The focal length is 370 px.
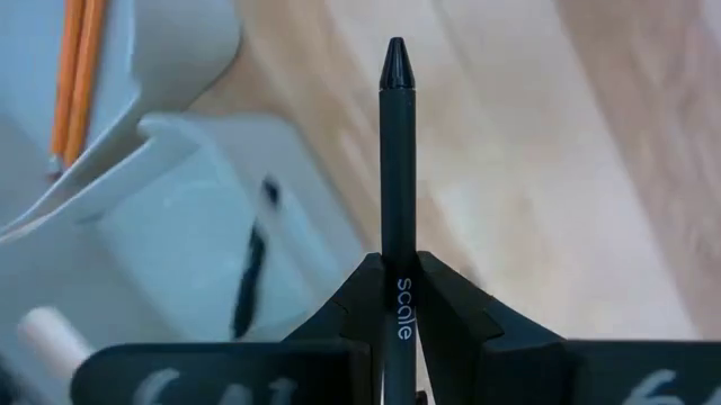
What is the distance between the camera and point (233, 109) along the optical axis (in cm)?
20.5

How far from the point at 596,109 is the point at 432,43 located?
0.269 feet

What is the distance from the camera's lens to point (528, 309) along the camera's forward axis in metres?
0.210

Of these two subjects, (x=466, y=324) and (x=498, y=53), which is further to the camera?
(x=498, y=53)

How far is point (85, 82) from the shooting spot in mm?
211

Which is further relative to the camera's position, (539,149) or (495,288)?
(495,288)

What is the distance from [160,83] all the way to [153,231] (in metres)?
0.127

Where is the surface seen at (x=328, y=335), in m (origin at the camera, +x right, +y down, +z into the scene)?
(-0.006, 0.021, 0.060)

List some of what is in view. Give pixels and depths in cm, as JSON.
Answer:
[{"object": "black pen", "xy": [394, 169], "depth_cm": 9.9}, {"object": "printed word", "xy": [402, 303], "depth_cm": 10.2}]

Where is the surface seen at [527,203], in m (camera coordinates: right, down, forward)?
(0.085, -0.002, 0.189)

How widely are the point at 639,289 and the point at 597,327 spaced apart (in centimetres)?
3.1

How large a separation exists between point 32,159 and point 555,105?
318 mm

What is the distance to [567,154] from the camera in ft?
0.578

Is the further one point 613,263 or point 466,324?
point 613,263

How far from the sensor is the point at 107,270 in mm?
261

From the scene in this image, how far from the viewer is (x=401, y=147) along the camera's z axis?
9.8 centimetres

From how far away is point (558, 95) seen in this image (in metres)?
0.168

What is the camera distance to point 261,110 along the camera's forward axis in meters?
0.202
